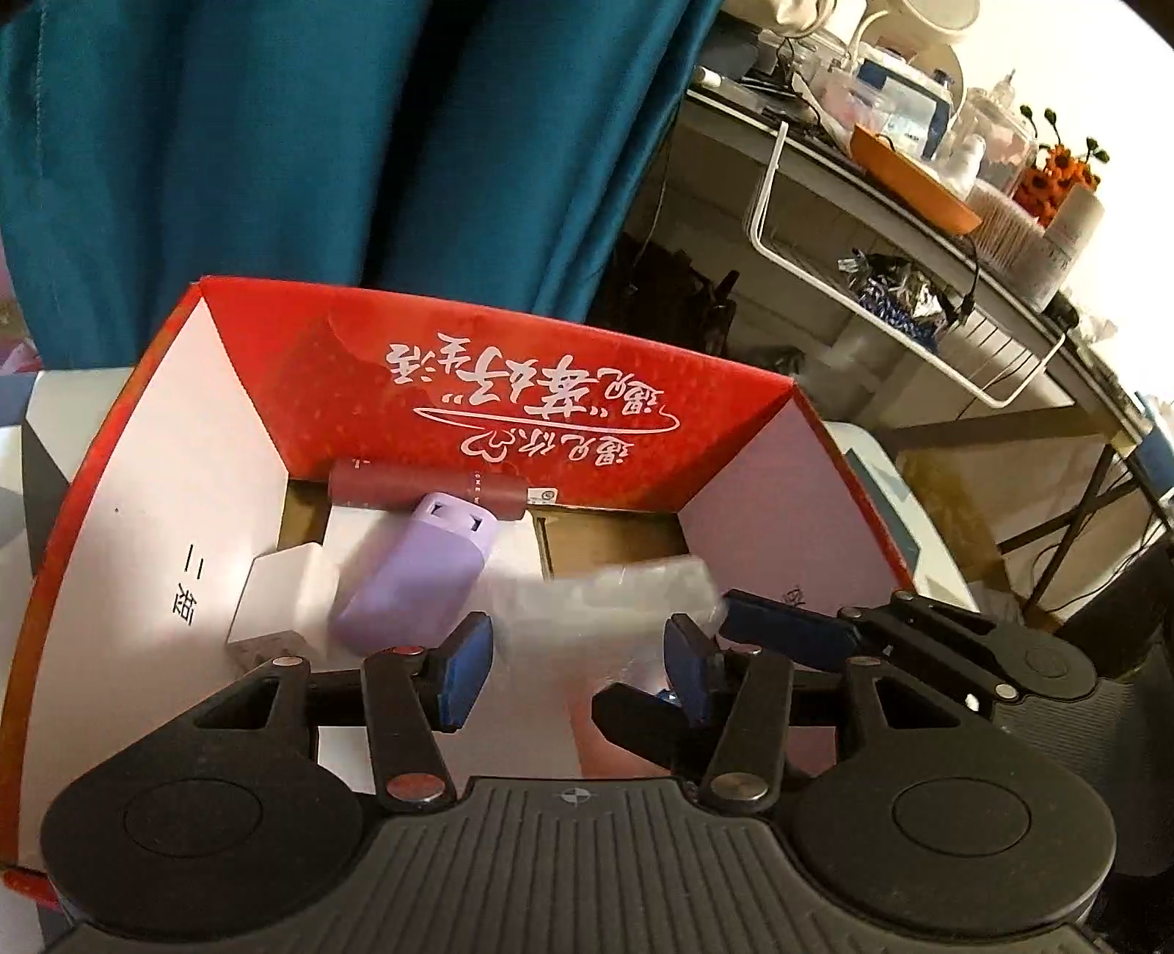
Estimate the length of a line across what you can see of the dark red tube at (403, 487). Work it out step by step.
Physical size: about 10.0 cm
Opposite edges: (328, 481), (526, 498)
Apparent size = sqrt((526 - 328)^2 + (498 - 481)^2) = 199 px
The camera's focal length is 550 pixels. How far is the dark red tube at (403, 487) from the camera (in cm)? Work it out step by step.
Distance from the camera = focal length * physical size / apparent size = 550 * 10.0 / 199 = 27.6 cm
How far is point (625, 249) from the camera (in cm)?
76.7
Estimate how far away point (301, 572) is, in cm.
19.0
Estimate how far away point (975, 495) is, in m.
1.11
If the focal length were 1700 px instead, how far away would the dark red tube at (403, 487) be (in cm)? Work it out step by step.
Distance from the camera = focal length * physical size / apparent size = 1700 * 10.0 / 199 = 85.4 cm
